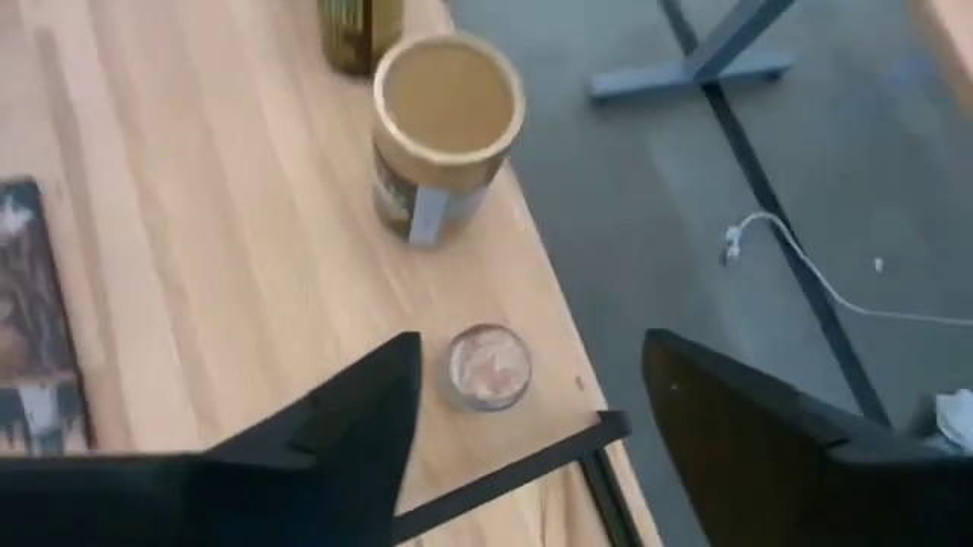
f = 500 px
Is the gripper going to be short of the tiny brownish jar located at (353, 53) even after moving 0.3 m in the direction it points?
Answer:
No
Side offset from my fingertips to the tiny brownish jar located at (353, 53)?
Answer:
8.5 cm to the left, more or less.
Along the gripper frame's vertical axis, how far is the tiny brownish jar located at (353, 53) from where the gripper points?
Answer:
The gripper should go 7.2 cm up.
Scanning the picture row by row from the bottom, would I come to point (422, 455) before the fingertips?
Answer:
Yes.
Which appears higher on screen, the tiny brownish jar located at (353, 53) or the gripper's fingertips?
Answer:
In the picture, the tiny brownish jar located at (353, 53) appears higher than the gripper's fingertips.
